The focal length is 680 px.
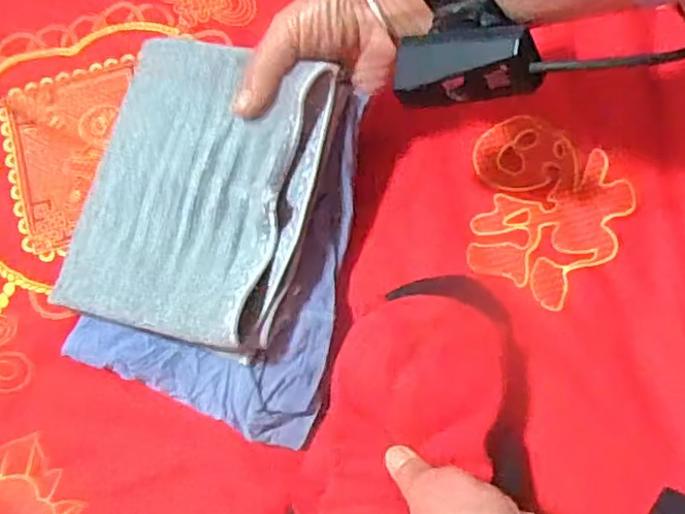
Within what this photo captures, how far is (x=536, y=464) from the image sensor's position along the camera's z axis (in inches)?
15.44

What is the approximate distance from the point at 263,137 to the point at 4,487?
0.241 m

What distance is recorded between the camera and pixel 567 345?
409mm

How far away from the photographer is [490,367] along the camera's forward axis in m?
0.354

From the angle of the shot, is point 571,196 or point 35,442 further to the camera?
point 571,196

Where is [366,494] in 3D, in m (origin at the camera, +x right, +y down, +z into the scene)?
(0.013, 0.124, 0.354)

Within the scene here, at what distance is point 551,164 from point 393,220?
11.1 cm

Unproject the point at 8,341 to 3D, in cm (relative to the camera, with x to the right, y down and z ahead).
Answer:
(-20.0, 5.0, 40.8)

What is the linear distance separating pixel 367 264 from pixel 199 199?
10.7 centimetres

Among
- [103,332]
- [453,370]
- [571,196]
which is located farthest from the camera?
[571,196]

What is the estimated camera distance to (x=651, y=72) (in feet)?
1.461

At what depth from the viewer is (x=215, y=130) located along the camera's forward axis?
0.386 m

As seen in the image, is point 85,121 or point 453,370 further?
point 85,121

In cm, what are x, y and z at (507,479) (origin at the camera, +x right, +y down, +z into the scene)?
(9.4, 12.8, 39.1)

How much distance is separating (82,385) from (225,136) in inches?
6.56

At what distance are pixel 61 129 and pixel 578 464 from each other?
385mm

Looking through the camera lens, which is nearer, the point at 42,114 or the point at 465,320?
the point at 465,320

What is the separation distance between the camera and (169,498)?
0.376m

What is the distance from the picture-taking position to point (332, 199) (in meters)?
0.408

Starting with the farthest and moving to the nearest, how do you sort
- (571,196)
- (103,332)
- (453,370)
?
(571,196)
(103,332)
(453,370)

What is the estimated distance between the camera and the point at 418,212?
43.2cm

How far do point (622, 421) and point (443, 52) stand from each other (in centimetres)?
23.6

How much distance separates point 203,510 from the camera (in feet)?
1.223
